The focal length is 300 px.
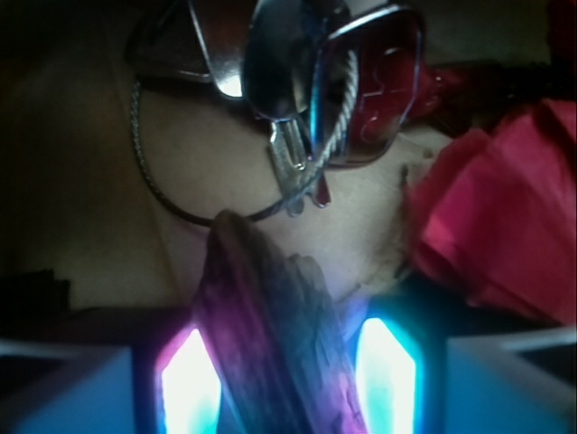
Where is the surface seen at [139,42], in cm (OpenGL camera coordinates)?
(-2.8, 3.7, -6.0)

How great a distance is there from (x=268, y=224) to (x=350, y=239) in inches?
0.70

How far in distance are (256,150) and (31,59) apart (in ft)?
0.195

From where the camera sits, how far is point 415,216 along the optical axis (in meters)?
0.061

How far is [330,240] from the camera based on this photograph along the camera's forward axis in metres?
0.063

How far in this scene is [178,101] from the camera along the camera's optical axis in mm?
64

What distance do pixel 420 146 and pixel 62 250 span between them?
0.080 m

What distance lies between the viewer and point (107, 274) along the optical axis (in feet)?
0.198

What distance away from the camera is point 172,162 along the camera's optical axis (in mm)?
63

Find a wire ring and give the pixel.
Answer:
(181, 172)

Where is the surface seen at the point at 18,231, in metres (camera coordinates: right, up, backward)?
(-0.056, -0.002, -0.061)

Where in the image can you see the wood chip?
[275, 334]

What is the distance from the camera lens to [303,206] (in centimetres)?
6.3

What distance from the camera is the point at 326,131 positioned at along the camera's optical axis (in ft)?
0.182

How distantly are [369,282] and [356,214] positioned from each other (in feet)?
0.048

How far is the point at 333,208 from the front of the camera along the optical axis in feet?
0.209
